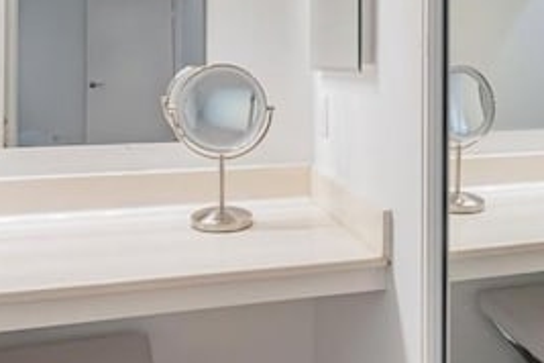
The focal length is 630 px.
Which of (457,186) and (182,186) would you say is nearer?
(457,186)

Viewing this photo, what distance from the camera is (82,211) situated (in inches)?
76.0

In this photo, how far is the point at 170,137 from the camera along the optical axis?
1.99 m

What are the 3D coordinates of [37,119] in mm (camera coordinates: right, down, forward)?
(-668, -190, 1915)

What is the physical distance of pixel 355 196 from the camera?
1.63 metres

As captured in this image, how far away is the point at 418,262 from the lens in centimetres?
129

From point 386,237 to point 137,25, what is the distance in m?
1.01

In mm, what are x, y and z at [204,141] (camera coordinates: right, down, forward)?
(-176, -114, 1750)

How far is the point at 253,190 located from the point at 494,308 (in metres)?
0.96

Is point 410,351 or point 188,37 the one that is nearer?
point 410,351

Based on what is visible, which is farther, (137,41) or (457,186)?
(137,41)

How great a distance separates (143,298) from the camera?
140 cm

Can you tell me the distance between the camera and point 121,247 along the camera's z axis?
1591 mm

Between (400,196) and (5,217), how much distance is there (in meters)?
1.14

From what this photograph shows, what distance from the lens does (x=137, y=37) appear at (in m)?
1.92

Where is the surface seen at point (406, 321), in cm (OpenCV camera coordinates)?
(29, 29, 137)

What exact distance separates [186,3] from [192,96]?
0.36 m

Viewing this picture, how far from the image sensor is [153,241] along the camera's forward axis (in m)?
1.64

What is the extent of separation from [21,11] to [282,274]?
110 centimetres

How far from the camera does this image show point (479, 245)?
1153 millimetres

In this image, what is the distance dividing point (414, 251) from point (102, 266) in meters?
0.67
